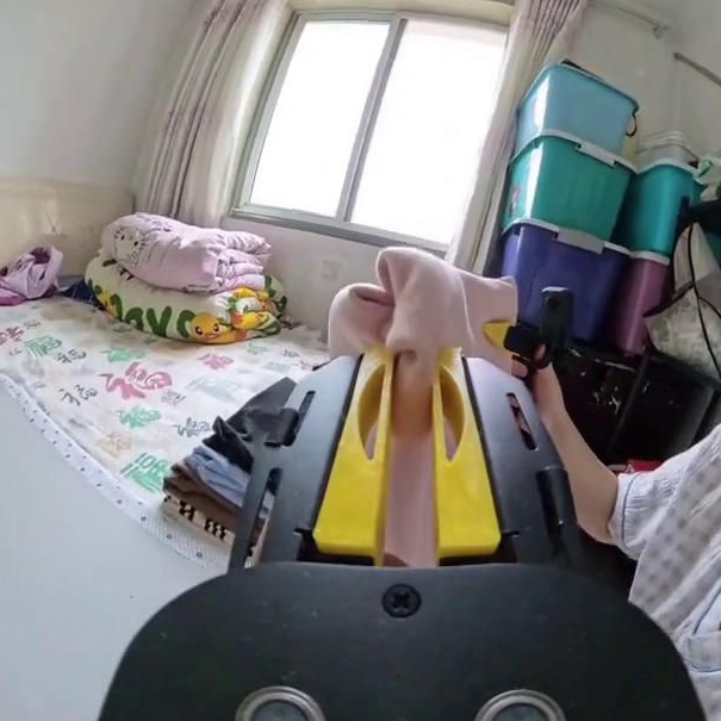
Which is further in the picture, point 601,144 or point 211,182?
point 211,182

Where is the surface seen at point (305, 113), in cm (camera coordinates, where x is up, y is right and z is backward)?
(163.5, -42.7, -187.2)

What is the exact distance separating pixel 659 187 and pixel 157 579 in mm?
1679

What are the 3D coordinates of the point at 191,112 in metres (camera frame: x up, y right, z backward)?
(1.553, -1.165, -1.665)

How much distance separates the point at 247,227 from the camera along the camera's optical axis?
191.6cm

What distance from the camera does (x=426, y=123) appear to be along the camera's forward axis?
168.2 centimetres

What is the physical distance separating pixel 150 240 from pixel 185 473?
1.320m

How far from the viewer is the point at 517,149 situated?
120.8 centimetres

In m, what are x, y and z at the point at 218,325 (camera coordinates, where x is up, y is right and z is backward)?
(0.145, -0.631, -1.417)

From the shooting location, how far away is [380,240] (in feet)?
5.938

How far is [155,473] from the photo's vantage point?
661 millimetres

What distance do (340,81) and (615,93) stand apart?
1713mm

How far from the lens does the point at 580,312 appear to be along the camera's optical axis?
99.6cm

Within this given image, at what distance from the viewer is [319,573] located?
0.056m

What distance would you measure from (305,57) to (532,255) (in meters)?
2.161

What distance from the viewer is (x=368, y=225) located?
1.977 metres

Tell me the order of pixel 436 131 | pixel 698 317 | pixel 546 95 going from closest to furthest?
pixel 698 317, pixel 546 95, pixel 436 131

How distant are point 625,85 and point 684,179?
0.887 m

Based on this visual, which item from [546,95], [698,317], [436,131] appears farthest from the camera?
[436,131]

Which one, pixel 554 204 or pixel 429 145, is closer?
pixel 554 204

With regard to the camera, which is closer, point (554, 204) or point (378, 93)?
point (554, 204)

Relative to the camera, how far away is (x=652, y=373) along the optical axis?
912 mm

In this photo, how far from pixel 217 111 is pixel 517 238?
1.963 meters
